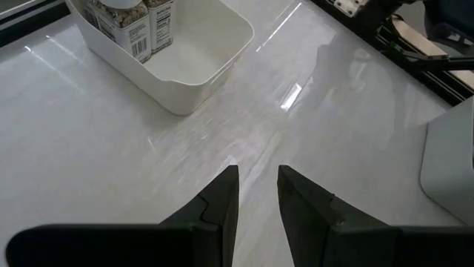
Prompt: Before grasping the white tray near 221,29, what lateral and vertical alignment move is needed?
1) 3.5 cm to the right, 8.0 cm up
2) 3.5 cm to the right, 8.0 cm down
3) 3.5 cm to the left, 8.0 cm down
4) 3.5 cm to the left, 8.0 cm up
Response: 4

Prompt: How far ahead along the tool axis is the white tray near 221,29 from the TCP?
1) 11.7 cm
2) 25.7 cm
3) 2.4 cm
4) 5.3 cm
Response: 2

Prompt: distance from fingertips to the jar near 122,15?
1) 22.7 cm
2) 35.0 cm
3) 14.7 cm
Response: 1

